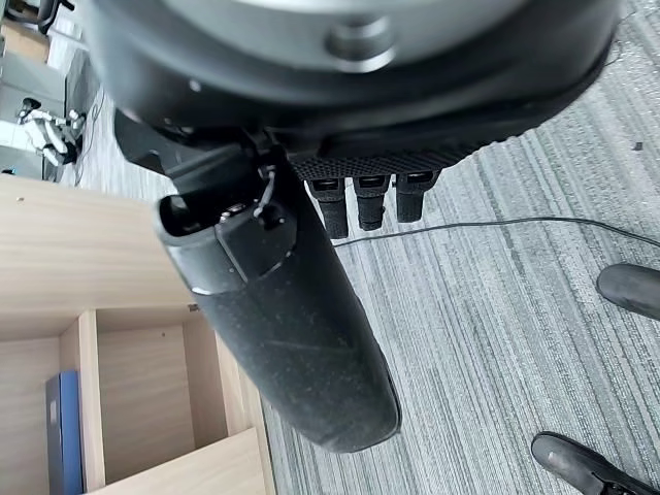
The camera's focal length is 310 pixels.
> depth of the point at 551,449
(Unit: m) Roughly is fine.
0.48 m
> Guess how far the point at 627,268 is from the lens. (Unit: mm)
435 mm
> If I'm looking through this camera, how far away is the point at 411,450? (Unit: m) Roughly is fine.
0.64 m
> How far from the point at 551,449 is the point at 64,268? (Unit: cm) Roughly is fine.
89 cm
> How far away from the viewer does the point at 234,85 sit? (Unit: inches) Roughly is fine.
2 in
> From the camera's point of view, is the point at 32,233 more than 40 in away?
No
